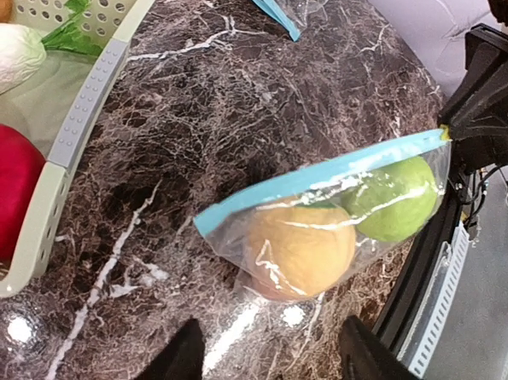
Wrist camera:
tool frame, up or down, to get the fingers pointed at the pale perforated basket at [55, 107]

Up.

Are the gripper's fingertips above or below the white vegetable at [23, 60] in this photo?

Below.

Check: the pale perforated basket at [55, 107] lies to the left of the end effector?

Yes.

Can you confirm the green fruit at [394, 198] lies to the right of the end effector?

Yes.

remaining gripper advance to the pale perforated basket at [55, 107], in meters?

About 0.125 m.

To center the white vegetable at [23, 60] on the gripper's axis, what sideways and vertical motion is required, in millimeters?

175 mm left and 103 mm up.

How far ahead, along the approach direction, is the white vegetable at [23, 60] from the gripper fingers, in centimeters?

About 10.3 cm.

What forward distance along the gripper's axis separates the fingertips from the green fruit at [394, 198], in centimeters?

About 8.0 cm.

